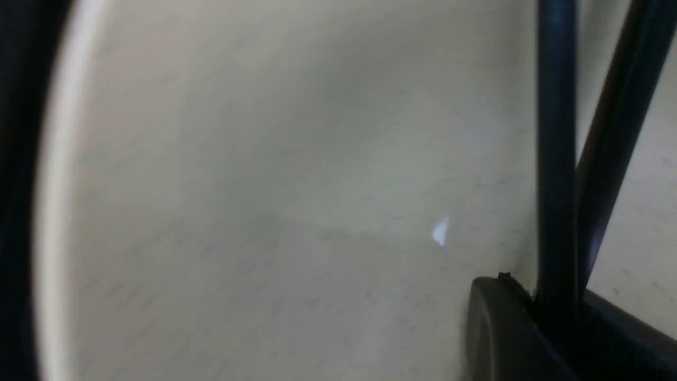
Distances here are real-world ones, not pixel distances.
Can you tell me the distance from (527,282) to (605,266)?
23 mm

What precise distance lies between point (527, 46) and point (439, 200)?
0.162 feet

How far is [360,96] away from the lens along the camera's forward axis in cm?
10.8

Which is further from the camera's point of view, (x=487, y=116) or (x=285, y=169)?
(x=487, y=116)

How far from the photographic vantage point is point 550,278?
11.4 cm

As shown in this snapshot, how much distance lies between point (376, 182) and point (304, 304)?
3.3 centimetres

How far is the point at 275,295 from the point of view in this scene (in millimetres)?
99

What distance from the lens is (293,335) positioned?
10.2cm

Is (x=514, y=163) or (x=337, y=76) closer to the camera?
(x=337, y=76)

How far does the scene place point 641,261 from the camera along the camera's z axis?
0.135 m

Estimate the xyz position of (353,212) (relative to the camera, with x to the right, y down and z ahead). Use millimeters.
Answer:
(3, 4, 112)

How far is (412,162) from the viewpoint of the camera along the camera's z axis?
120mm

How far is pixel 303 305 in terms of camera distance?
0.104 meters

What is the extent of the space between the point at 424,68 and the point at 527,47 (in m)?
0.036

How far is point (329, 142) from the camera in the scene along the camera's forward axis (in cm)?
10.6

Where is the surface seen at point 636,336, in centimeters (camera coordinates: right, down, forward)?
(6.1, 2.9, 9.9)

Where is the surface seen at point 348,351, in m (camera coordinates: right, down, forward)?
(0.002, 0.036, 0.112)

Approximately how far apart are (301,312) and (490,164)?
6.6 centimetres

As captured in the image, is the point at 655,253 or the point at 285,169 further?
the point at 655,253

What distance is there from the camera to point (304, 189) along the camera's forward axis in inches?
4.05

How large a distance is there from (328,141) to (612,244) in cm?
9.0
